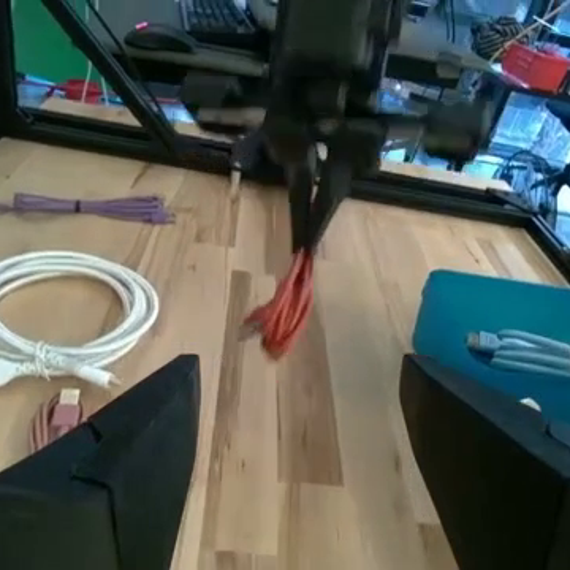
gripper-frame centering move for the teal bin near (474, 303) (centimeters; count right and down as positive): [17.8, 11.8]
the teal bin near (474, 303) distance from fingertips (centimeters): 38.9
